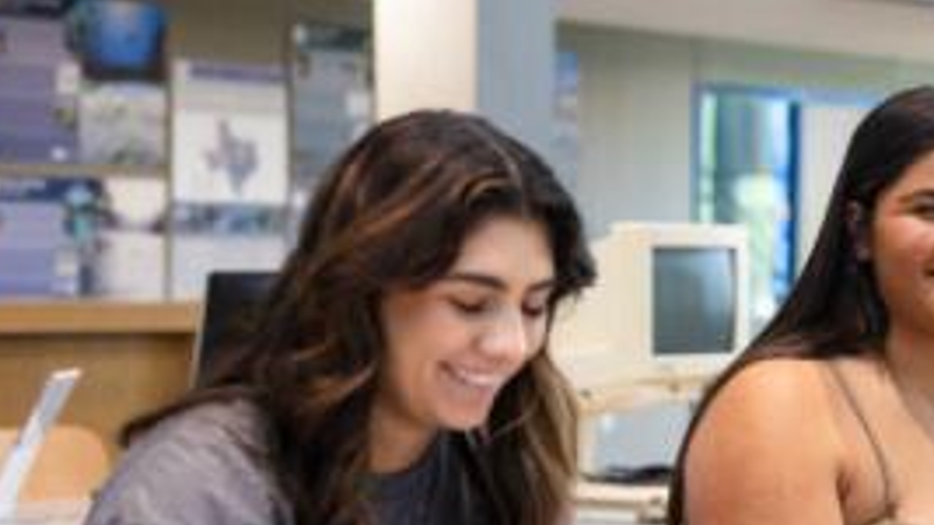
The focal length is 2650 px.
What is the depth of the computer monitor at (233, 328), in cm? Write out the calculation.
Edges: (253, 270), (197, 386)
True size ≈ 24.3 cm
Size in the image = sqrt((253 - 197)^2 + (386 - 270)^2) = 129 px
Depth = focal length * true size / size in the image = 2650 * 24.3 / 129 = 499.2 cm
